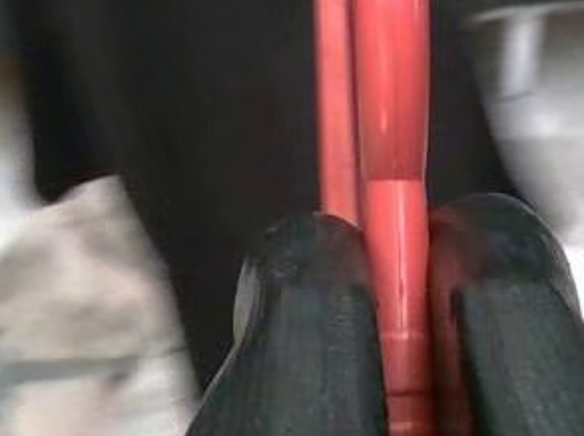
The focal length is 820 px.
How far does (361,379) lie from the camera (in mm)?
65

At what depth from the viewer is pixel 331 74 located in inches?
4.54

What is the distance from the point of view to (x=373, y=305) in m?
0.074

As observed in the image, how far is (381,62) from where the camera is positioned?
0.092m

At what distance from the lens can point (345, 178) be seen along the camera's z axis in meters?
0.108

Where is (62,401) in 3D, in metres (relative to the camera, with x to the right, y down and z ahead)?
(-0.282, 0.226, 1.013)

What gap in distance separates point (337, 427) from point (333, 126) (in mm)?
60

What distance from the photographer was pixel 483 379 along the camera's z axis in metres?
0.065

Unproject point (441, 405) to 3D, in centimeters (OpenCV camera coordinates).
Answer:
(1.4, 1.8, 7.6)

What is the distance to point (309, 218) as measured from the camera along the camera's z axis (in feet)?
0.277

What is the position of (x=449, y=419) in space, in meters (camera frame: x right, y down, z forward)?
(0.014, 0.018, 0.072)

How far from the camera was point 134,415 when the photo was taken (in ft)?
3.238

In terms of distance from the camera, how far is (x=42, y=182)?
710mm
